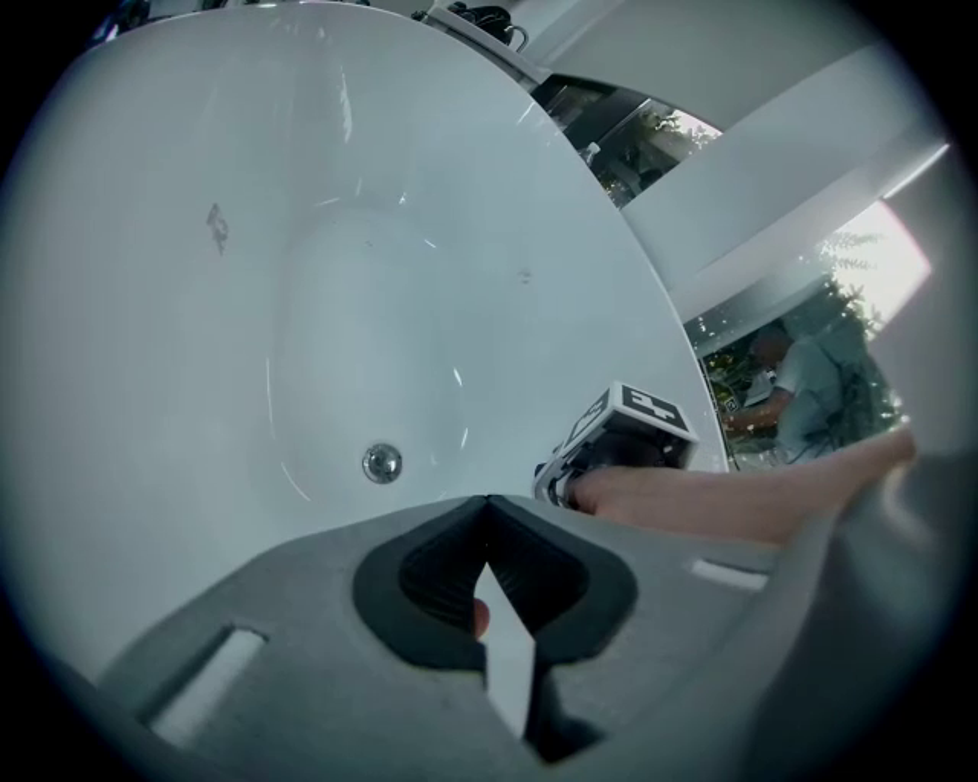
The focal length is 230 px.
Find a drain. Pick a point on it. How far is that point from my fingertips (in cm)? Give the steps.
Where the fingertips would meet: at (504, 495), depth ≈ 11.0 cm
Drain: at (382, 460), depth ≈ 37.8 cm
Ahead = object depth - fingertip depth = 37.8 - 11.0 = 26.8 cm
Right of the fingertips ≈ -19.4 cm
Down from the fingertips ≈ 7.2 cm
Straight-line distance = sqrt(ahead^2 + right^2 + down^2) = sqrt(26.8^2 + (-19.4)^2 + 7.2^2) = 33.9 cm
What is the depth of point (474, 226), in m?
0.530
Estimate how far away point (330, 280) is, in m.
0.431
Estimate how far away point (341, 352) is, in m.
0.402
